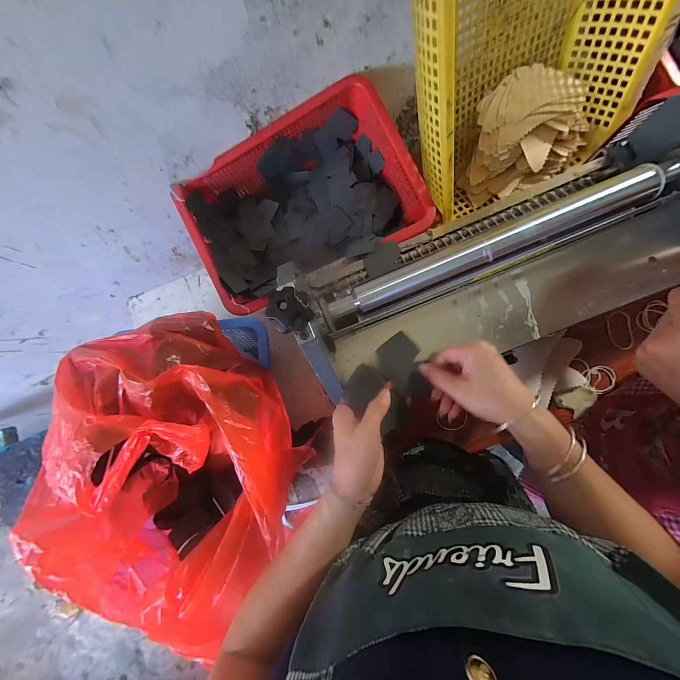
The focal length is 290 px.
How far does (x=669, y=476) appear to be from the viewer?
1.210 ft

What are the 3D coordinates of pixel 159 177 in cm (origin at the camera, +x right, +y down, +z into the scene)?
(-31.9, -28.7, 50.6)

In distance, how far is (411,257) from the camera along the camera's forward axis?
430 mm

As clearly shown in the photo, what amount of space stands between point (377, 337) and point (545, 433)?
0.208 m

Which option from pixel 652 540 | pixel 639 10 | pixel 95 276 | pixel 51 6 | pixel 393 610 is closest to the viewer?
pixel 393 610

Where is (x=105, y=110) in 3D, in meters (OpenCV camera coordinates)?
(-0.318, -0.311, 0.388)

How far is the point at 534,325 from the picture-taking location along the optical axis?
37.0cm

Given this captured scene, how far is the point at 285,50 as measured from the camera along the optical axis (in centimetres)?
41.7

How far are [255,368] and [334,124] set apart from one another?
0.477m

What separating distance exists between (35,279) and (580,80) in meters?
1.109

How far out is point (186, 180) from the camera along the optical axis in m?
0.532

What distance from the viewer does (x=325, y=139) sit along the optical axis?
55.8 cm

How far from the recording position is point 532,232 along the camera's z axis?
0.345 metres

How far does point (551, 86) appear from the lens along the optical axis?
0.494 m

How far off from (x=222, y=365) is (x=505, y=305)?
40.5cm

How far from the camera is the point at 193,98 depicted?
0.420 meters

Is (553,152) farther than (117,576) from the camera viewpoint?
Yes

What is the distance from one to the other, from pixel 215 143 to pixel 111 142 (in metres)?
0.149

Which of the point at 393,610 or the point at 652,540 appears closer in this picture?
the point at 393,610

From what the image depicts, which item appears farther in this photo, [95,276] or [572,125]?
[95,276]

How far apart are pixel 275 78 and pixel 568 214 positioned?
46.5 cm

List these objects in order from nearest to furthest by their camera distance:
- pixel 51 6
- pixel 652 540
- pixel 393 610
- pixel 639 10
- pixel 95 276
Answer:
pixel 393 610, pixel 652 540, pixel 51 6, pixel 639 10, pixel 95 276

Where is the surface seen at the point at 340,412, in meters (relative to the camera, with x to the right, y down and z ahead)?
(0.001, 0.083, 0.328)
